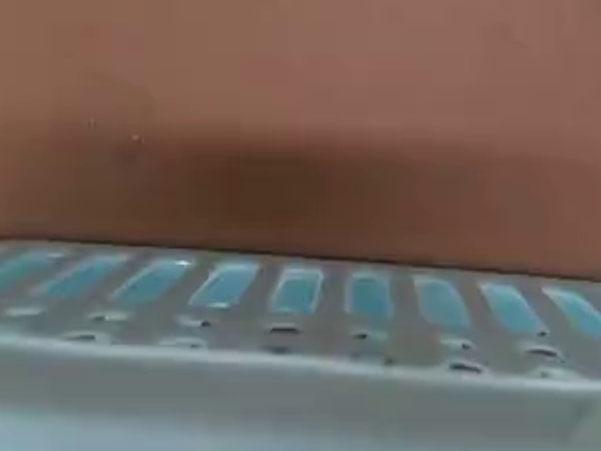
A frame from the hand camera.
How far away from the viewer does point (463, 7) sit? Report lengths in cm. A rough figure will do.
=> 23 cm.
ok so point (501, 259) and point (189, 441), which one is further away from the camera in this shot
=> Point (501, 259).
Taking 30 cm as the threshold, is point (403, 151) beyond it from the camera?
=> No.
